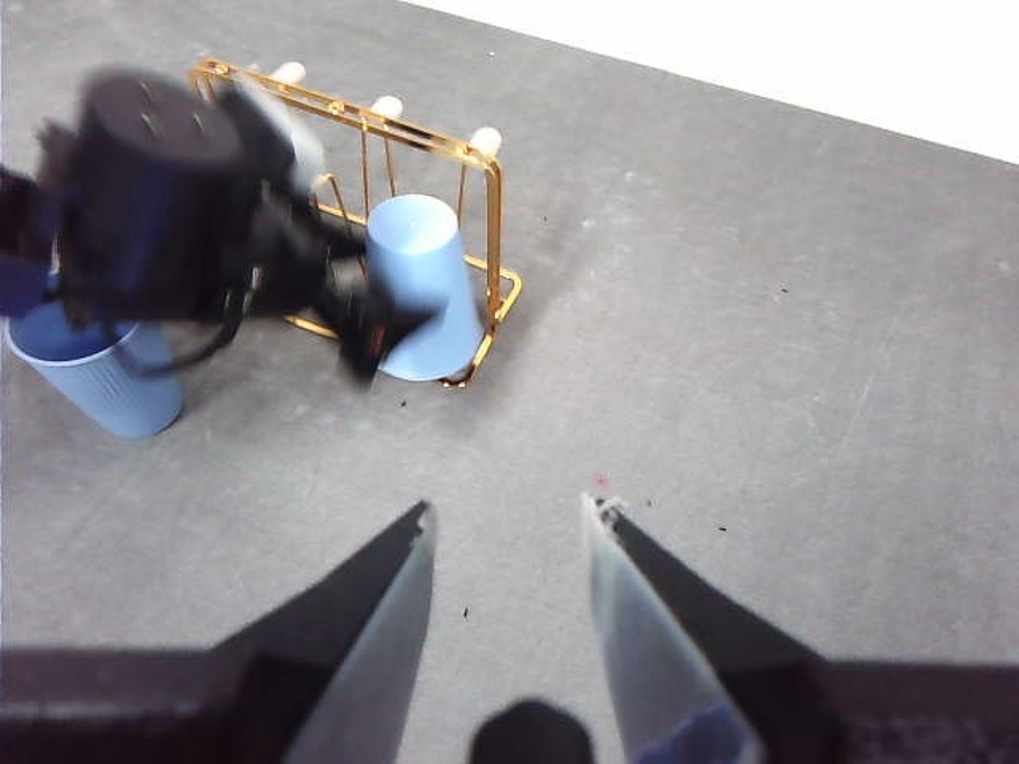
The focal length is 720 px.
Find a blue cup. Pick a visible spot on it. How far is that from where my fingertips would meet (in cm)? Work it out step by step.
Where the fingertips would meet: at (527, 552), depth ≈ 12.3 cm
Blue cup: at (416, 247), depth ≈ 43.5 cm
Forward = object depth - fingertip depth = 43.5 - 12.3 = 31.2 cm
Right of the fingertips ≈ -6.5 cm
Down from the fingertips ≈ -11.0 cm
Total distance = √(forward² + right² + down²) = √(31.2² + (-6.5)² + (-11.0)²) = 33.7 cm
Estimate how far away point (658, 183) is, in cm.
69.5
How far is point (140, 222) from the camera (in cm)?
30.2
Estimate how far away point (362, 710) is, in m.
0.086
